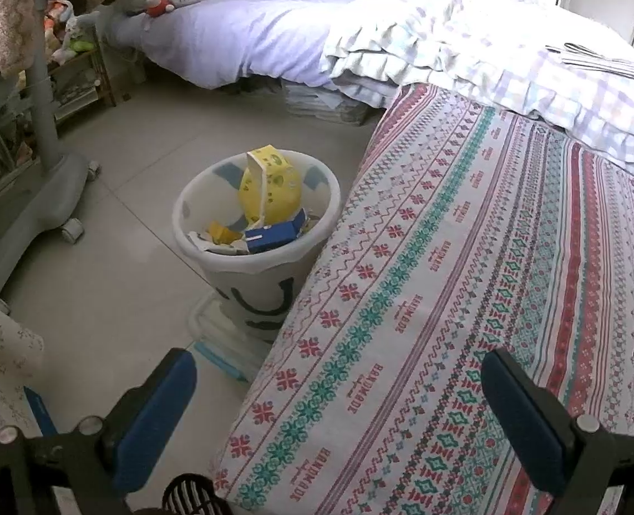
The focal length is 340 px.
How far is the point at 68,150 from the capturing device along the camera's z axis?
2.715ft

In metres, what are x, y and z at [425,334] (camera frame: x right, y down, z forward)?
(0.081, 0.058, 0.243)

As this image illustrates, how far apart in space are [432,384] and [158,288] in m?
0.597

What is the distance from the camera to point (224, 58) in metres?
0.887

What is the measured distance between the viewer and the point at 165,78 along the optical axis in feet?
4.800

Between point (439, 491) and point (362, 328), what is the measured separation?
0.432 feet

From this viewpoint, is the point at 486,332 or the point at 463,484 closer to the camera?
the point at 463,484

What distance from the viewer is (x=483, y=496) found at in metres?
0.161

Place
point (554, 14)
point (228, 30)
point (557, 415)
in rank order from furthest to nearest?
point (228, 30)
point (554, 14)
point (557, 415)

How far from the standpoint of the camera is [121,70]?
1.302 meters

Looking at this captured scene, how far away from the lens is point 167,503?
14.69 inches

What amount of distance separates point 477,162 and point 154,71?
1.773 meters

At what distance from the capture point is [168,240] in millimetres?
739

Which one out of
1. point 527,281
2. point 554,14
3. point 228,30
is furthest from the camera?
point 228,30

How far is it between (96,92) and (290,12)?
109.5cm

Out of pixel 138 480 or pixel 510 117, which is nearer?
pixel 138 480

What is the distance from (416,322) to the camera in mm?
249

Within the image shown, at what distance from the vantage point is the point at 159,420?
7.8cm

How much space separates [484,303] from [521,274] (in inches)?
2.22

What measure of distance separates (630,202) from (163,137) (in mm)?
1265

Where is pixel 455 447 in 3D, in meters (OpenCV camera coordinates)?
(0.089, 0.126, 0.187)

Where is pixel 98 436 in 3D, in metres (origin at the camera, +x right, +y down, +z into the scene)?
(-0.053, 0.042, 0.061)

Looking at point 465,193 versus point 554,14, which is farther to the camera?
point 554,14
